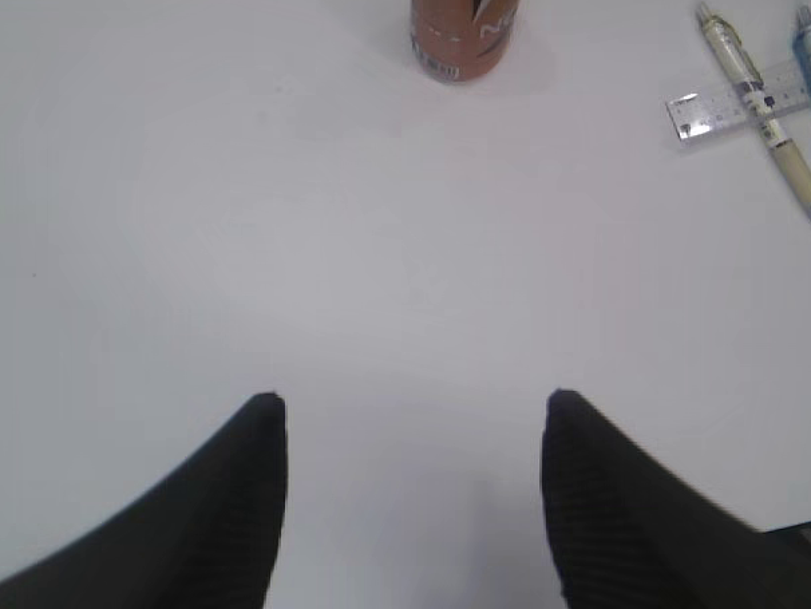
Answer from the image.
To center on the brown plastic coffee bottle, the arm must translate right.
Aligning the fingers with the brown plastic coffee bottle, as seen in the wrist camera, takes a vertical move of seven centimetres up.
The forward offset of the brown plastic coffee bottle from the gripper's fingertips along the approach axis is twenty-three centimetres.
